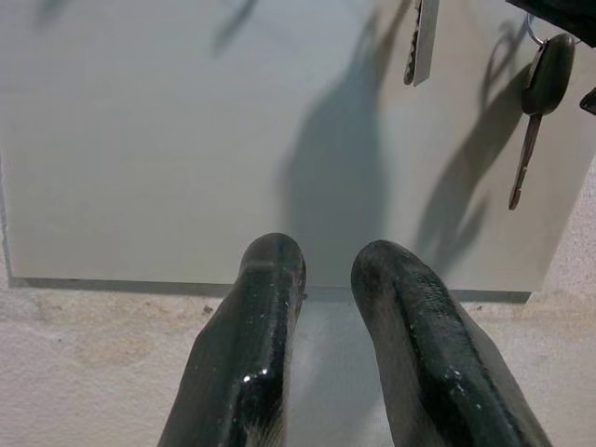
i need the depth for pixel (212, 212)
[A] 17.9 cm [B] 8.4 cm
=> [A] 17.9 cm
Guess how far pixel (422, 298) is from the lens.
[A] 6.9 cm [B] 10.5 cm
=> [A] 6.9 cm
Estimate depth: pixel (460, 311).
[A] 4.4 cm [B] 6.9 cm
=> [B] 6.9 cm
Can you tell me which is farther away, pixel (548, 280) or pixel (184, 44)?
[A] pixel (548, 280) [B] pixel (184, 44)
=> [A] pixel (548, 280)
